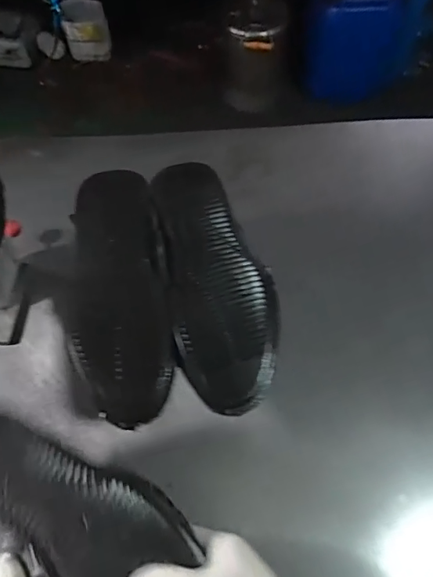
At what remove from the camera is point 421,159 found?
83.3cm

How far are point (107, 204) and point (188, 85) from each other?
1546 mm

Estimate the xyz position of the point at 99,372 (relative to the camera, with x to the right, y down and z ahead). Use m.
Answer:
(-0.113, 0.082, 0.442)

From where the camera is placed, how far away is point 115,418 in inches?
17.39

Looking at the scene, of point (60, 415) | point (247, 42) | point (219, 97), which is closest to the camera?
point (60, 415)

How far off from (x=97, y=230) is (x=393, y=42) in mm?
1776

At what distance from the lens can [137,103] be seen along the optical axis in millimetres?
1997

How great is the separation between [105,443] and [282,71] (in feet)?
5.805

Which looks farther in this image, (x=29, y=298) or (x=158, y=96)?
(x=158, y=96)

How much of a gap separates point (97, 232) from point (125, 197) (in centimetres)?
5.8

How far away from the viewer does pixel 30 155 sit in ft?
2.738

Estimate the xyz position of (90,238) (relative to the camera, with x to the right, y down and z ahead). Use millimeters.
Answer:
(-136, -54, 494)

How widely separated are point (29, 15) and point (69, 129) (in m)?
0.490

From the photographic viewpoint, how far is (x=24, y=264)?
0.685m

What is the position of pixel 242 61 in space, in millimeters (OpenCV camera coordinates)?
(99, -846, 1709)

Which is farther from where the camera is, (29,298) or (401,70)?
(401,70)

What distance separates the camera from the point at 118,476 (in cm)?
40.3

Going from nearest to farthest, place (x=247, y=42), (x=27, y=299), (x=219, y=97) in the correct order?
(x=27, y=299), (x=247, y=42), (x=219, y=97)

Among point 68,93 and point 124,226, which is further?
point 68,93

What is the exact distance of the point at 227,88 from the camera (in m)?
1.815

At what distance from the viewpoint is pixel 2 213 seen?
59.6cm

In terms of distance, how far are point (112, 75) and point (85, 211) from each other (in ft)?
5.544

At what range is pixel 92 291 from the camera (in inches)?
18.22
